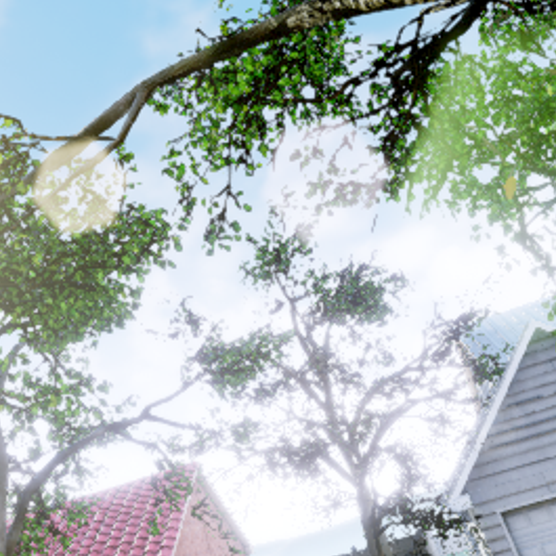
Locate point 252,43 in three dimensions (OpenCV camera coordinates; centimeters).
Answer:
(-28, -233, 633)

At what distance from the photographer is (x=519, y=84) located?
545 inches

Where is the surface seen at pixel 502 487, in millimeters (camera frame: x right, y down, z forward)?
(4908, 4578, 17113)

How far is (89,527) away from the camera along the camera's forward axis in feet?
81.8

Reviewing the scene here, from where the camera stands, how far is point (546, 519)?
16.9 meters

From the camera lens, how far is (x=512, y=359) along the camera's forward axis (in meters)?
17.9

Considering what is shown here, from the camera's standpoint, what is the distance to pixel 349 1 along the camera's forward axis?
5359 millimetres

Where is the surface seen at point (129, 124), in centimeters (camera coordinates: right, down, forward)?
(-167, -172, 707)

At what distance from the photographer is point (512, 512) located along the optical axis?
17.1 meters

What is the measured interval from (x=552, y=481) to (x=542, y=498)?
1.46ft

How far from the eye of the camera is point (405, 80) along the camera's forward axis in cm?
658

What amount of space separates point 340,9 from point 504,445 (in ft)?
46.1

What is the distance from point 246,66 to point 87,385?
5536mm

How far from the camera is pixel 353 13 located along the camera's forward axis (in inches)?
215

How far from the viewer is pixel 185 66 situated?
22.4 ft
